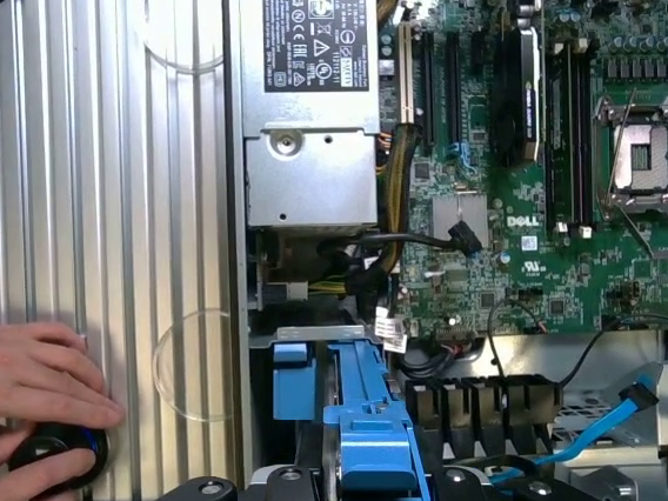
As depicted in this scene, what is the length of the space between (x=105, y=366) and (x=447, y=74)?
373 millimetres

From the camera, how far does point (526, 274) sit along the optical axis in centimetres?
38.0

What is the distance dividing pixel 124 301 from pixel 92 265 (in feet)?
0.13

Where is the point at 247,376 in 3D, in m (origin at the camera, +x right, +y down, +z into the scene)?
(-0.041, 0.060, 0.218)

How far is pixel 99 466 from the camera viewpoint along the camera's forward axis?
35.4 centimetres

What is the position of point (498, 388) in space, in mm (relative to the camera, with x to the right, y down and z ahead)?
(108, 91, 303)

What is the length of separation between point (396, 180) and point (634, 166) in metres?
0.23

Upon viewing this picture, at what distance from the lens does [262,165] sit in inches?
8.81

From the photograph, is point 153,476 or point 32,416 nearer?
point 32,416

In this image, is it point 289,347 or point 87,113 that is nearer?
point 289,347

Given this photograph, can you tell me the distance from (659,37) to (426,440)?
1.235ft

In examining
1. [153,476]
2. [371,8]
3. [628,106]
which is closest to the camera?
[371,8]

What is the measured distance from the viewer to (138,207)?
1.273ft

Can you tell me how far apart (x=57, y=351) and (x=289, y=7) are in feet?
0.97

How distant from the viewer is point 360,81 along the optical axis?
0.23 meters

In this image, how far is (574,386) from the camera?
0.39 metres

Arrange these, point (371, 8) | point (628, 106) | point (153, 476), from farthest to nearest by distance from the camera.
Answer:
point (153, 476) > point (628, 106) > point (371, 8)

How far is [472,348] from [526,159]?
165 mm

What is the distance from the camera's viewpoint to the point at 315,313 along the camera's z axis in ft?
0.99

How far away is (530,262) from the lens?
38.1cm

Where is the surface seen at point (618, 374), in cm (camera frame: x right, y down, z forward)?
(24.6, 10.8, 39.7)

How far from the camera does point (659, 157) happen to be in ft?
1.26

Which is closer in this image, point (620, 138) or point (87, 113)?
point (620, 138)
